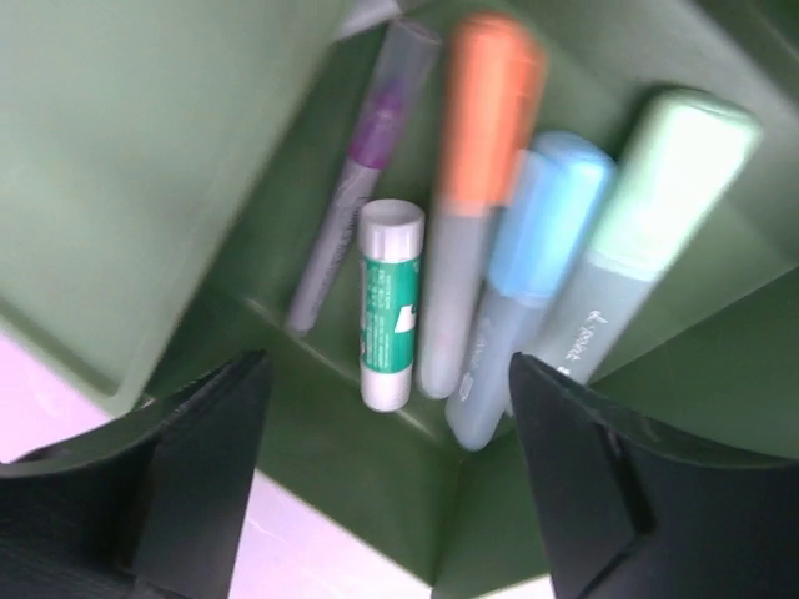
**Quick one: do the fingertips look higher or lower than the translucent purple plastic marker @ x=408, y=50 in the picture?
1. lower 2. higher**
1.

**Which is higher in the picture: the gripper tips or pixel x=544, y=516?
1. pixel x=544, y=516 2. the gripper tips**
2.

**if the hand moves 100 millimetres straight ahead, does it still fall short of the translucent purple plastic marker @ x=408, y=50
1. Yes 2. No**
2.

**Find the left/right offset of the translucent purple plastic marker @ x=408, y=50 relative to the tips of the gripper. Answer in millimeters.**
6 millimetres right

